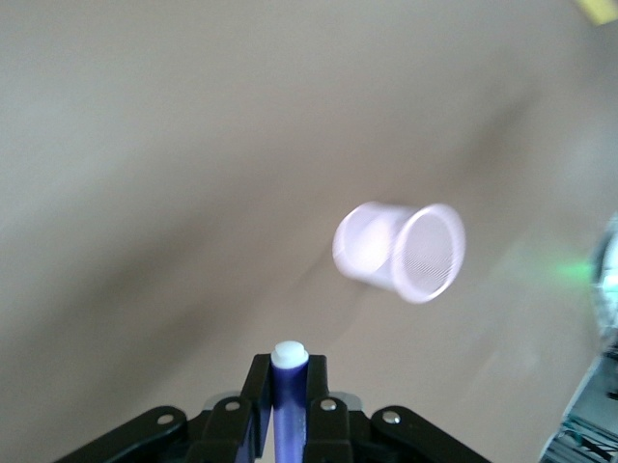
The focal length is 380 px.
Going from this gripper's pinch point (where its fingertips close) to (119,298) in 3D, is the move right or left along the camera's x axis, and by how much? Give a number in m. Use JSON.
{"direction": "left", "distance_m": 0.148}

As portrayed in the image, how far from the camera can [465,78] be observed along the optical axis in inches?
19.56

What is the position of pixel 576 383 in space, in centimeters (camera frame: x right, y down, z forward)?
(57.8, 32.3, 80.9)

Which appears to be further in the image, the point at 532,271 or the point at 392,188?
the point at 532,271

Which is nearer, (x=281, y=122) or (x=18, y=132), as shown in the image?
(x=18, y=132)

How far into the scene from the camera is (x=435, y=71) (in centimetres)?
46.6

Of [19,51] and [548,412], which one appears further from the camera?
[548,412]

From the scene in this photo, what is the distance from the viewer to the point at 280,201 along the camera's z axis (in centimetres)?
37.2

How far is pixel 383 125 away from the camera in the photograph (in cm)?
43.2

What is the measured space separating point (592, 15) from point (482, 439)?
0.755 m

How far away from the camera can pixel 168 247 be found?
1.052 feet

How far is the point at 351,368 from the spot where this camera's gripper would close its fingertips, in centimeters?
30.8

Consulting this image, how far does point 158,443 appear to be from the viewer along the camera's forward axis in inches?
4.04

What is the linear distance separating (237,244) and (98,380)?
160 millimetres

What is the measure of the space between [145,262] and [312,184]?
177mm

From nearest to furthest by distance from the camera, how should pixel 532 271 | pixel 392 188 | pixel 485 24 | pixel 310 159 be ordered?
1. pixel 310 159
2. pixel 392 188
3. pixel 485 24
4. pixel 532 271

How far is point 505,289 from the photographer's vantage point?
0.611m

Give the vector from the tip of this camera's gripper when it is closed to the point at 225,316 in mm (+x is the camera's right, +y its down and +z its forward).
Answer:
(-72, 15, 191)

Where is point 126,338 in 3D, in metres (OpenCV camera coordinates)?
(-0.156, 0.086, 0.311)

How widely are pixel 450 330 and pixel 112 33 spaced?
52.9cm

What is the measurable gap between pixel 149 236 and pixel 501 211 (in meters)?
0.507

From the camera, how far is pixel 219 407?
117 millimetres

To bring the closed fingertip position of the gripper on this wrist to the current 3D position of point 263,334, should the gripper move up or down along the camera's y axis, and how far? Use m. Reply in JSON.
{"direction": "down", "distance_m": 0.038}

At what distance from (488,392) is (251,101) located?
23.25 inches

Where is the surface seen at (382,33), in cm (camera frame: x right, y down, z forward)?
(7.9, -22.6, 41.4)

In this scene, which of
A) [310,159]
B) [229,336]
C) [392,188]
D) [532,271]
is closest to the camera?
[229,336]

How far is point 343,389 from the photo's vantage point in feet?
1.465
